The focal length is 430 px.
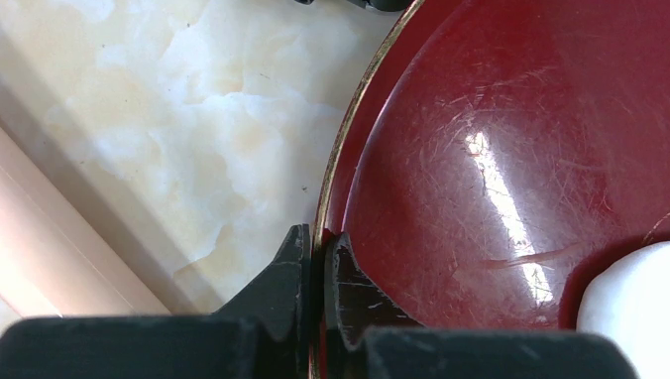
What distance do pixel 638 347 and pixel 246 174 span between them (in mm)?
150

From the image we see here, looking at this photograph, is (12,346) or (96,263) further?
(96,263)

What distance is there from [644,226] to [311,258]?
0.123m

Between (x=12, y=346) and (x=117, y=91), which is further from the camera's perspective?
(x=117, y=91)

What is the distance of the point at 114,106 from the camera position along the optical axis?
6.02 inches

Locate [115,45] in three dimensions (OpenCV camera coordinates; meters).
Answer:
(-0.080, -0.053, 0.152)

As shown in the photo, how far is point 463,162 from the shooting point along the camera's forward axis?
152mm

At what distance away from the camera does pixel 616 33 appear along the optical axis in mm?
153

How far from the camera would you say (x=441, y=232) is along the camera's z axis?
0.153 m

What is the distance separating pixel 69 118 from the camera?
15.3 centimetres

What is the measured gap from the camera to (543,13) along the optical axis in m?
0.151

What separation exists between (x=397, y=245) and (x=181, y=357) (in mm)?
125

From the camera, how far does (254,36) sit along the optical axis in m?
0.153

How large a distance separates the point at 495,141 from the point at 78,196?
153 millimetres

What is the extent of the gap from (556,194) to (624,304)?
43 mm

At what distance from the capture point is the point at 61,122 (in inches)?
6.01

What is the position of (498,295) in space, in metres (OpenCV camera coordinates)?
(0.058, 0.038, 0.155)

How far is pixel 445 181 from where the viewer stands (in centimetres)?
15.2

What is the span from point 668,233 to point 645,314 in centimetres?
3.0

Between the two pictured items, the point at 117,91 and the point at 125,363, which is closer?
the point at 125,363

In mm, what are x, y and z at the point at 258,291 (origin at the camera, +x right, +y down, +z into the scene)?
(-16, 21, 90)
